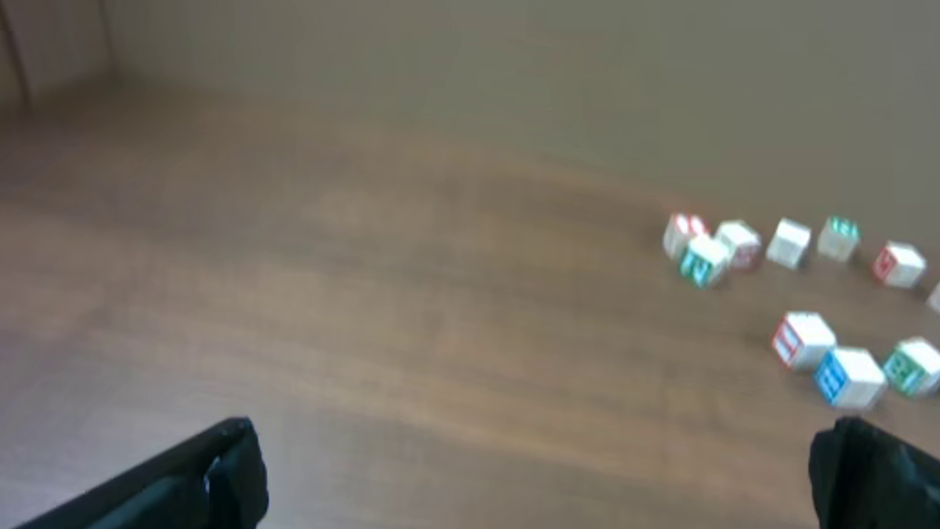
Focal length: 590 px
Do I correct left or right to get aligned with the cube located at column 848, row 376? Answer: I'd say right.
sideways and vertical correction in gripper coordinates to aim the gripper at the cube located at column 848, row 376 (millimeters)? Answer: It's 211 mm right and 191 mm down in the gripper's frame.
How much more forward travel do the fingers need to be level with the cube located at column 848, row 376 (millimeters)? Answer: Looks like 254 mm.
